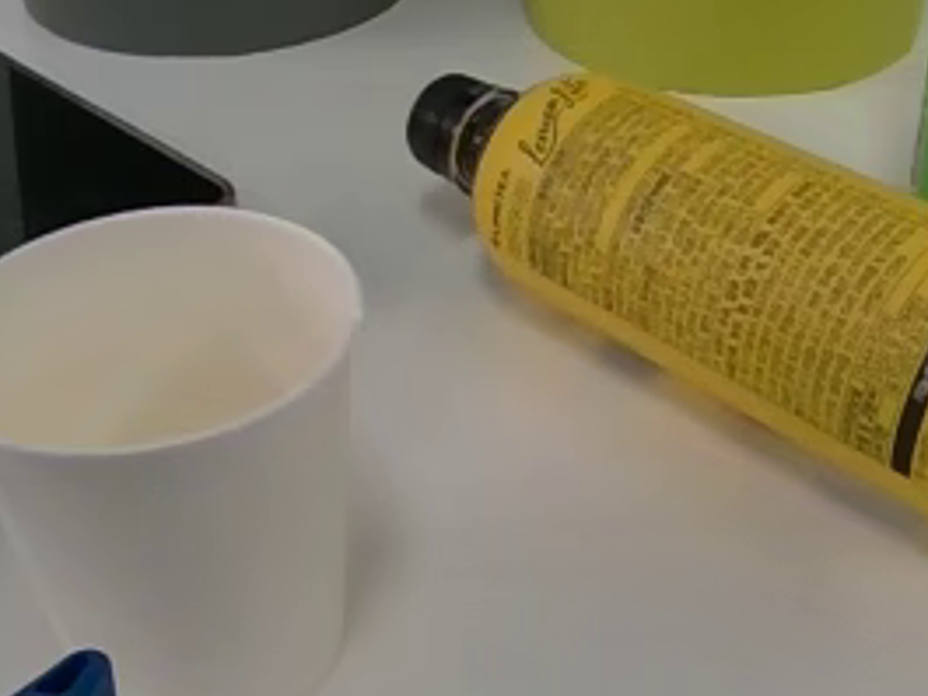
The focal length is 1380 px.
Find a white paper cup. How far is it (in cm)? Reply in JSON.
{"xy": [176, 536], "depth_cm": 22.1}
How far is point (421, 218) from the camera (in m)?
0.421
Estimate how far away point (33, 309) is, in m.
0.250
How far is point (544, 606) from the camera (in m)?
0.294
